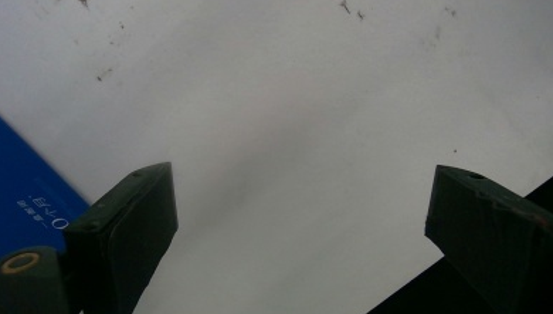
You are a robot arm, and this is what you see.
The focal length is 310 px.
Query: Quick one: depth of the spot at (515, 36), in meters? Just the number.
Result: 0.180
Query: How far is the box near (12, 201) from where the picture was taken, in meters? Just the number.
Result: 0.138
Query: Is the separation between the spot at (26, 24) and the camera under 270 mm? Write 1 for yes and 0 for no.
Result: 1
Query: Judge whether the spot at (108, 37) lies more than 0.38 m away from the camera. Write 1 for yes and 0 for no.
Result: 0
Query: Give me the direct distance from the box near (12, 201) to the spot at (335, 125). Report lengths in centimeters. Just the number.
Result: 16.8
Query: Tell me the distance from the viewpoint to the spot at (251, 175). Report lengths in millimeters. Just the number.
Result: 184
